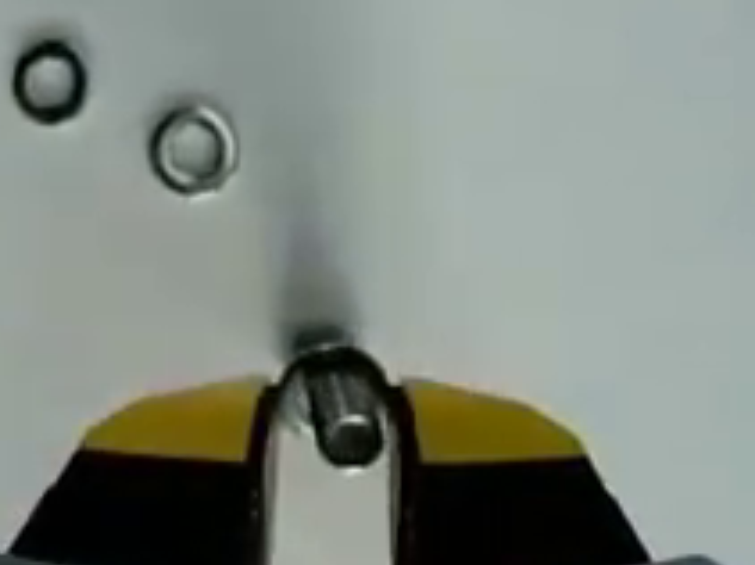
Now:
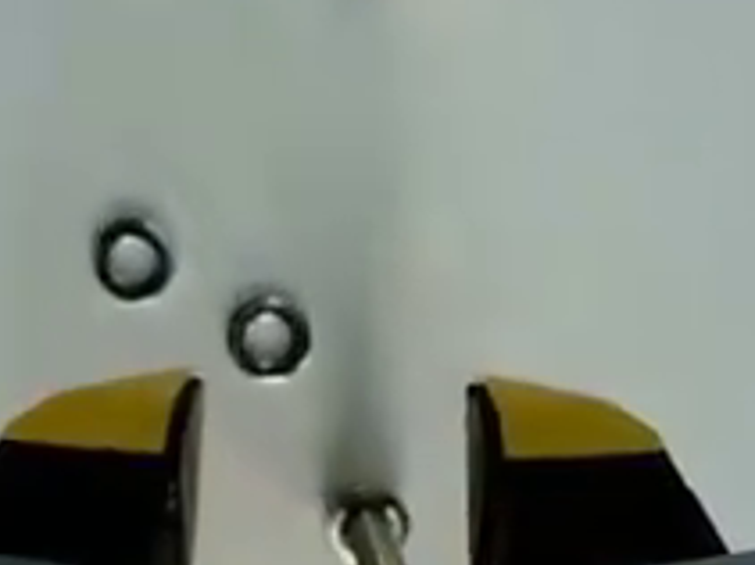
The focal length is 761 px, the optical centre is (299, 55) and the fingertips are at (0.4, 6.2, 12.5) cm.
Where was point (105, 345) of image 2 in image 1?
[28, 173]
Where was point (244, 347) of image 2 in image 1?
[167, 161]
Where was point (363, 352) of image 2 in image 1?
[297, 174]
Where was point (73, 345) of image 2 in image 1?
out of view
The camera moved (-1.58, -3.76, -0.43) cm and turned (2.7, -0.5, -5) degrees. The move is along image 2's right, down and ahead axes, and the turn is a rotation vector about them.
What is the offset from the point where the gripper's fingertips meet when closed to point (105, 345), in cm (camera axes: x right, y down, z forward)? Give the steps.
In image 1: (28, 173)
Lens distortion: too large to triangulate
Depth by eye ≈ 16.1 cm
Right of the camera ≈ -4.4 cm
Down from the camera ≈ 6.6 cm
From the fingertips = (right, down, depth) − fingertips = (-4.4, 6.6, 16.1) − (0.4, 6.2, 12.5) = (-4.8, 0.4, 3.6) cm
Between the fingers? no
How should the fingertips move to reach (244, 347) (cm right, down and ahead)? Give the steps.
In image 1: (167, 161)
Lens distortion: too large to triangulate
Depth by eye ≈ 16.2 cm
Right of the camera ≈ -1.2 cm
Down from the camera ≈ 6.6 cm
From the fingertips = (right, down, depth) − fingertips = (-1.2, 6.6, 16.2) − (0.4, 6.2, 12.5) = (-1.6, 0.4, 3.7) cm
Between the fingers? no
